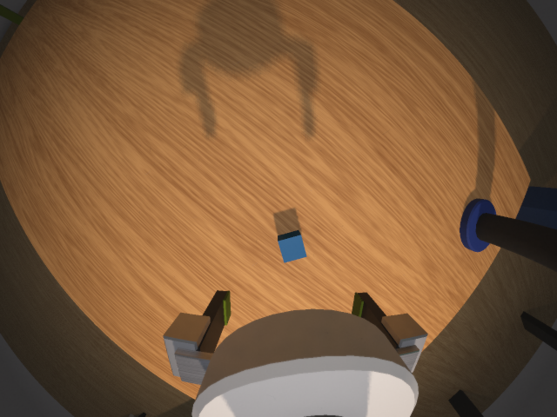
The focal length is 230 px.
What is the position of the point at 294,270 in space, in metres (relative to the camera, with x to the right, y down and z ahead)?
(0.021, 0.082, 0.296)

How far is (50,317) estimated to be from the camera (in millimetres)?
1147

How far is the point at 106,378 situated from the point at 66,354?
0.535 meters

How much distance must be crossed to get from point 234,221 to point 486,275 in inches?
71.93

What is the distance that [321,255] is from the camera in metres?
0.294

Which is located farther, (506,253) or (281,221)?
(506,253)

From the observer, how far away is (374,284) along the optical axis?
11.83 inches

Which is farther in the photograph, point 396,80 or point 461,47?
point 461,47

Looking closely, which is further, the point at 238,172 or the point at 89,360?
the point at 89,360

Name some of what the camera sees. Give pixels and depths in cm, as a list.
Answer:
- cube (291, 246): 26.3 cm

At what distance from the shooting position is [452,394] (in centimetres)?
129.5

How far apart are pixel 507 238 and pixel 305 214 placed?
295mm

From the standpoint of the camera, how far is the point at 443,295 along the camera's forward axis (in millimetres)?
307

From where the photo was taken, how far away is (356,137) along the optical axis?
0.277 m

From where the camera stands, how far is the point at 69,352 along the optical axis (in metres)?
1.190

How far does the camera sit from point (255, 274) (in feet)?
0.971

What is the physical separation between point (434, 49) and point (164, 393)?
227.1cm

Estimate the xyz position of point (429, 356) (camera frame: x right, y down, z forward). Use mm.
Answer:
(1120, 1101, 1196)
